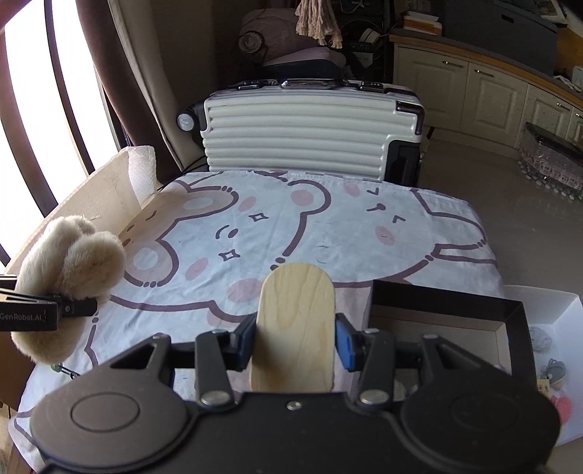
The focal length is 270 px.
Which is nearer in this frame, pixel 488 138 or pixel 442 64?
pixel 442 64

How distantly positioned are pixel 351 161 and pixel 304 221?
0.603 feet

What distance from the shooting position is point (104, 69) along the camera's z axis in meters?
0.38

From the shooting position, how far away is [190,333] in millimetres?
325

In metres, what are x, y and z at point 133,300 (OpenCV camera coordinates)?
(-0.259, 0.077, 0.367)

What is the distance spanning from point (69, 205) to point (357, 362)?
1.720 ft

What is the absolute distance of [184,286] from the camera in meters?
0.38

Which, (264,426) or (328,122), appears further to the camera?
(328,122)

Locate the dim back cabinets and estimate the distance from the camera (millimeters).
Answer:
(474, 91), 930 millimeters

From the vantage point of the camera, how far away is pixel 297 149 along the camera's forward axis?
0.55 meters

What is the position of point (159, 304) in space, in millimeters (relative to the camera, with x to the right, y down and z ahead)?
(-204, 77, 360)

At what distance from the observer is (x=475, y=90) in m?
0.93

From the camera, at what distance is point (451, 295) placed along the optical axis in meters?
0.27

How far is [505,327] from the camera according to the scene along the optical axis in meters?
0.26

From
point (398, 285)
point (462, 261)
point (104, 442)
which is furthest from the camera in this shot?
point (462, 261)

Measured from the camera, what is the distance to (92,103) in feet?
1.52

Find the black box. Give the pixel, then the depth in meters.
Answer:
(510, 310), 0.255 meters

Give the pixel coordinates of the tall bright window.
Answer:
(33,109)

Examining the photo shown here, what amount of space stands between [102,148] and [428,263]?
31.06 inches
